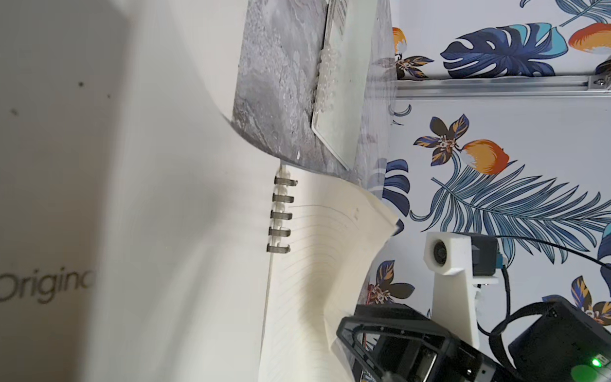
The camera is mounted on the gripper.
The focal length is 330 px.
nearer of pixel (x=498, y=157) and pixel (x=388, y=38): Pixel (x=388, y=38).
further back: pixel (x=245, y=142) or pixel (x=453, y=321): Pixel (x=453, y=321).
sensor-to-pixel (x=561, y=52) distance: 26 inches.
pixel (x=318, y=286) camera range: 10 inches.
